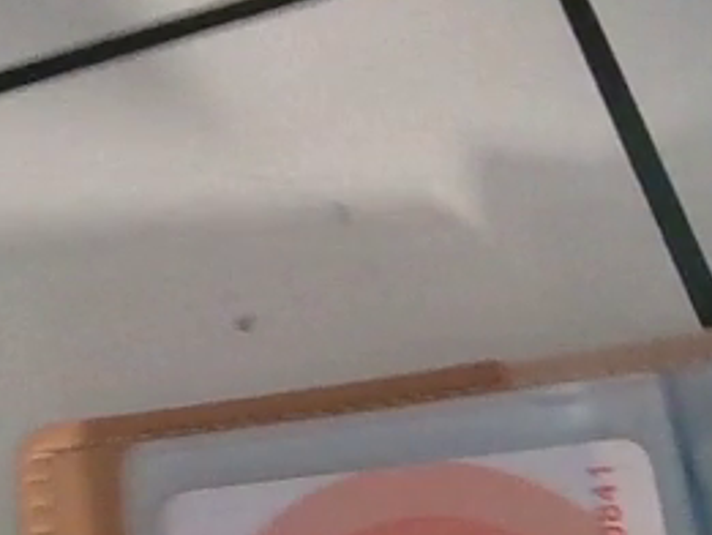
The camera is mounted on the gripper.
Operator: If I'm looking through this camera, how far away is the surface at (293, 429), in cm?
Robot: 13.2 centimetres, roughly.
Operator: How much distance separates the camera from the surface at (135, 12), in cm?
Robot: Looks like 14.9 centimetres.
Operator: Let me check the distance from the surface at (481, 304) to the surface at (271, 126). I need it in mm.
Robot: That's roughly 36 millimetres.
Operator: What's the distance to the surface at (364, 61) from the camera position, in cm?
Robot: About 14.6 centimetres.
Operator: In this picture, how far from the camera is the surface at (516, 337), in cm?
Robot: Its depth is about 13.5 centimetres.
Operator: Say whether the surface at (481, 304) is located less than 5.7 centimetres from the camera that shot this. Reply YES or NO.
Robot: NO.
